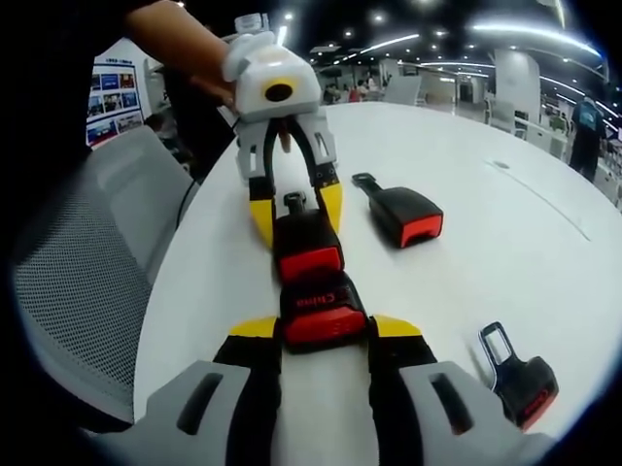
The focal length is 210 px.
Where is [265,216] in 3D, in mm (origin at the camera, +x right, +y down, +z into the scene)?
(-46, -12, 184)

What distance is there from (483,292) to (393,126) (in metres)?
0.604

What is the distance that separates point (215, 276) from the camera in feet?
0.594

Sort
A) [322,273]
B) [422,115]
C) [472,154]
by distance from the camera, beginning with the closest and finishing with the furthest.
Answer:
[322,273] → [472,154] → [422,115]

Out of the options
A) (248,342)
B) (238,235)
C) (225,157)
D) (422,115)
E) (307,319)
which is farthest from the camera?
(422,115)

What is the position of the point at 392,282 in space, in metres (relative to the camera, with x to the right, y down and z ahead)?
(0.059, 0.040, 0.149)

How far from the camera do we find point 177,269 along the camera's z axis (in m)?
0.196

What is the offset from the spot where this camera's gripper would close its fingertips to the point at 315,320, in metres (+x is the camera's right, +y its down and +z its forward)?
(-0.005, -0.013, -0.022)

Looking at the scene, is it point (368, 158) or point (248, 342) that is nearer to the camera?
point (248, 342)

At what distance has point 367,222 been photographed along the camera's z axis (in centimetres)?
21.0

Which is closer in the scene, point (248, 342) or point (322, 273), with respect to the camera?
point (248, 342)

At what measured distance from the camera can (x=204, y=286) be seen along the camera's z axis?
0.171 metres

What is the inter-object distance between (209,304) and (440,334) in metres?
0.184

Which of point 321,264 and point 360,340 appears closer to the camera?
point 360,340

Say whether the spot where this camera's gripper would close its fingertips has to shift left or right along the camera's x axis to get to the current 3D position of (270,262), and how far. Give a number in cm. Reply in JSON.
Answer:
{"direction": "left", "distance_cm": 4.7}

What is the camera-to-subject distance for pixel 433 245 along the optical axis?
0.556 ft

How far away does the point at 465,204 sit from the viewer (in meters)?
0.209

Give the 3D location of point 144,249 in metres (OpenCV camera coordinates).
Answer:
(-0.267, 0.031, 0.235)

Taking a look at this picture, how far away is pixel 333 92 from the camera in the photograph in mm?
4565

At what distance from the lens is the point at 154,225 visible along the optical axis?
26.4 centimetres

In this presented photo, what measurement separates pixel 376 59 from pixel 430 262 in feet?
22.241

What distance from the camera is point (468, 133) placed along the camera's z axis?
50.0cm

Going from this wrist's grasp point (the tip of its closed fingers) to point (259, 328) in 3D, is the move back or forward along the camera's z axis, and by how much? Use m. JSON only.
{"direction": "back", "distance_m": 0.034}

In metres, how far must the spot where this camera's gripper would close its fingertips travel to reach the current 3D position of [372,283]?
0.051

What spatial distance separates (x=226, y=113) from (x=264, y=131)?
111.4 centimetres

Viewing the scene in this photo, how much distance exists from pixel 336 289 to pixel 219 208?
250mm

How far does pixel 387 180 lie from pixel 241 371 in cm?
28.7
